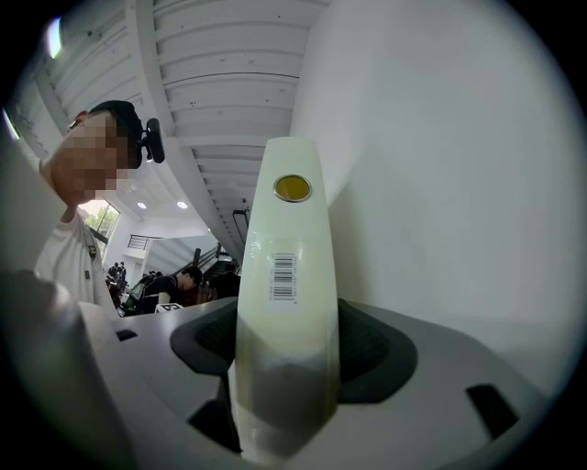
Estimate how far from the lens the point at (366, 159) is.

0.152 m

Given the point at (221, 212) and the point at (299, 292), return the one farther from the camera.

the point at (221, 212)

Please tell me the depth of the point at (231, 207) as seen from the camera.

2.427 m

Quick one: how much further out is the point at (208, 251) than the point at (391, 156)?

5.721 m

For this image, determine the depth of the point at (303, 358).

0.061 m

Distance of the point at (391, 156) relative to the point at (221, 212)?

2.911 m

